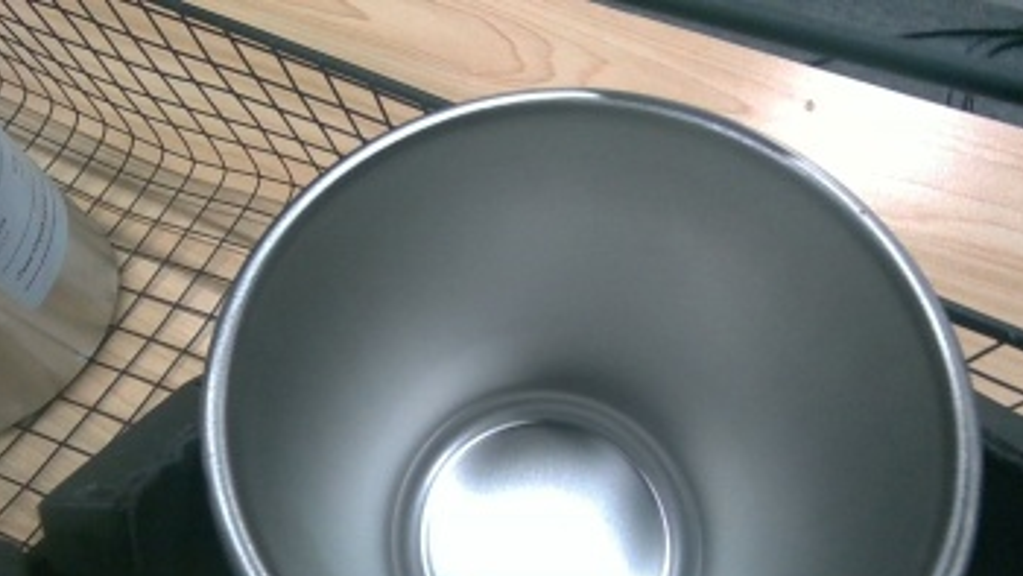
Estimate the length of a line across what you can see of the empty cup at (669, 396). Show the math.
Real size ≈ 8.0 cm
Endpoints: (206, 396), (971, 396)
Size in the image = 971 − 206 = 765 px
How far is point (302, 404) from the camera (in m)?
0.082
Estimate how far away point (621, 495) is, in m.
0.113
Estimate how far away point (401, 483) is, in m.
0.107
